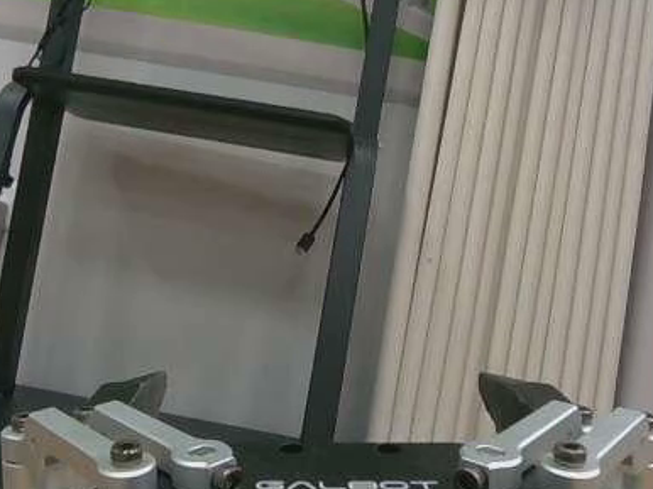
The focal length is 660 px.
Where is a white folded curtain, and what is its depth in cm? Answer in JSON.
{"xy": [521, 110], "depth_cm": 105.5}
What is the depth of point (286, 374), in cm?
119.0
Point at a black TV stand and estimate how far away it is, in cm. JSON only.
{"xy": [27, 230], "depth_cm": 107.3}
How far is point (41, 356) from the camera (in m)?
1.197
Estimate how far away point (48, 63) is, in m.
1.062
